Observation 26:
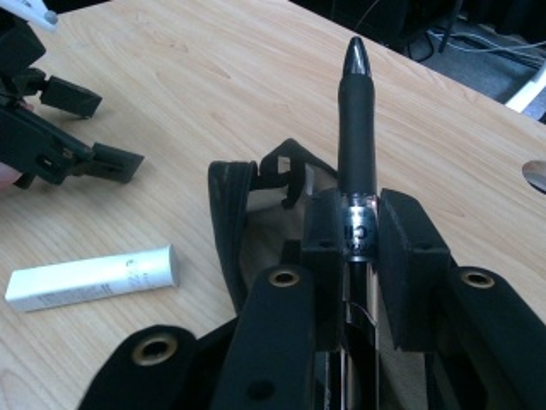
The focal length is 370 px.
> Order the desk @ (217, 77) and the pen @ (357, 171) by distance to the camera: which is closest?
pen
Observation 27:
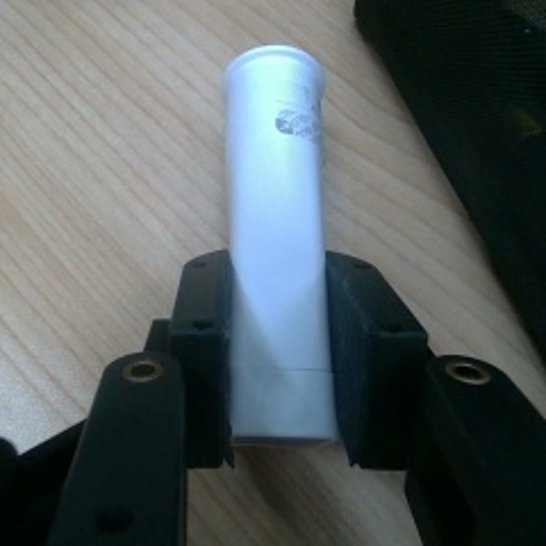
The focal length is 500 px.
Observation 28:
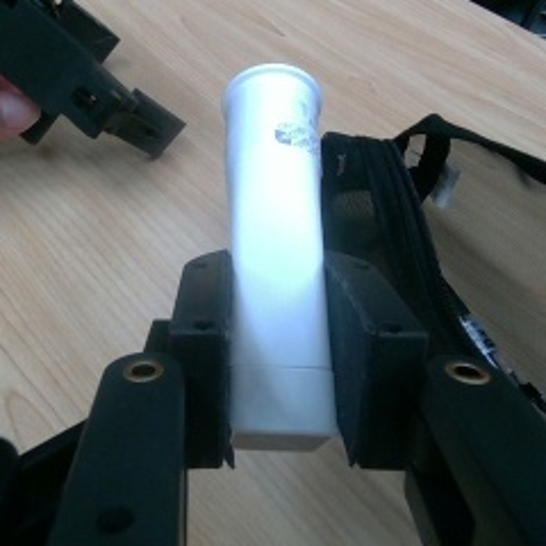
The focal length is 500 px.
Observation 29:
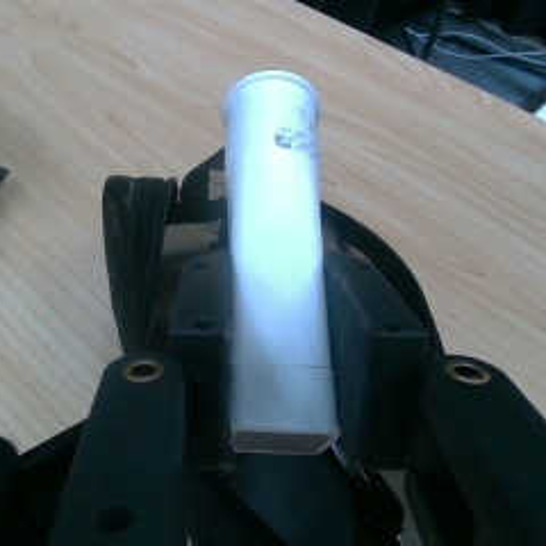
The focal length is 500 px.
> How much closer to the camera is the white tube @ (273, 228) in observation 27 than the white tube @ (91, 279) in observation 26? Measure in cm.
12.0
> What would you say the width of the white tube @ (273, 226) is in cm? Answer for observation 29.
1.9
